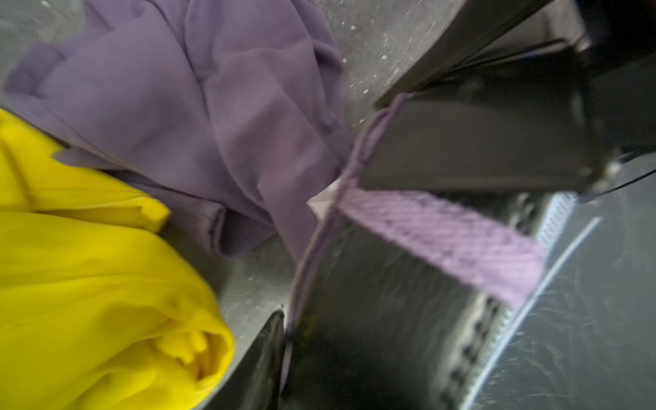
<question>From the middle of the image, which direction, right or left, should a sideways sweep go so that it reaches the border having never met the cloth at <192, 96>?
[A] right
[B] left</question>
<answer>[A]</answer>
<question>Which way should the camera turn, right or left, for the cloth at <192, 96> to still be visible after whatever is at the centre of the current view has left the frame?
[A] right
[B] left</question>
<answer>[B]</answer>
